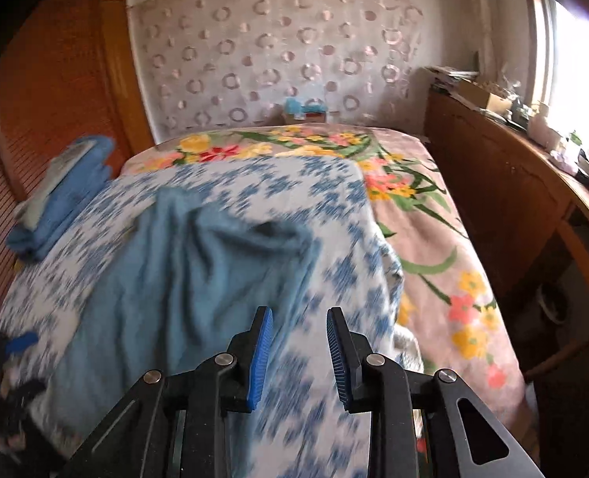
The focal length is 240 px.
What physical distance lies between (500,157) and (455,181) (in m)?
0.454

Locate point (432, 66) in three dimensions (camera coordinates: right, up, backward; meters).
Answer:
(1.034, 1.356, -1.373)

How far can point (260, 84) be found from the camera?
1.645m

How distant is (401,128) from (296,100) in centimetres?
84.3

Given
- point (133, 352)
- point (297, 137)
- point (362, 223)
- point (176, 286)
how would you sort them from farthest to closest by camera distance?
1. point (297, 137)
2. point (362, 223)
3. point (176, 286)
4. point (133, 352)

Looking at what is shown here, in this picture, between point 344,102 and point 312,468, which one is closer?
point 312,468

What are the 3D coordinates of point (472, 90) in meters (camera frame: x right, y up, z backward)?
(1.120, 0.984, -1.096)

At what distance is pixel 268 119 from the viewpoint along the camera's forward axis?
1.827 metres

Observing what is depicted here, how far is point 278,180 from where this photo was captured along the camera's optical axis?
29.0cm

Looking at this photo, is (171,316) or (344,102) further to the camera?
(344,102)

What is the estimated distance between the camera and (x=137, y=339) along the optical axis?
145 mm

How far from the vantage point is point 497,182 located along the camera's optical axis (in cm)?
100.4

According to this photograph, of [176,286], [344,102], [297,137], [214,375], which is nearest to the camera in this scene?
[214,375]

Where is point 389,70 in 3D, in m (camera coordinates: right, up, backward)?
(0.689, 1.265, -1.466)

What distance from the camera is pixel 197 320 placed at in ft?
0.499

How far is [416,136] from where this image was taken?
1659 millimetres

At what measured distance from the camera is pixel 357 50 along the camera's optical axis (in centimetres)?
140.8

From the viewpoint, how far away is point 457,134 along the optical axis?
1.299 meters

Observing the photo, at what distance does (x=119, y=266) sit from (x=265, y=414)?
17.6cm

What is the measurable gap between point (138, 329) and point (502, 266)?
1483 mm

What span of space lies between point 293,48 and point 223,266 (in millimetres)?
1897

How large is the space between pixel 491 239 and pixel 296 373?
4.787ft

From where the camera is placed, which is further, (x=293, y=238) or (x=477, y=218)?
(x=477, y=218)
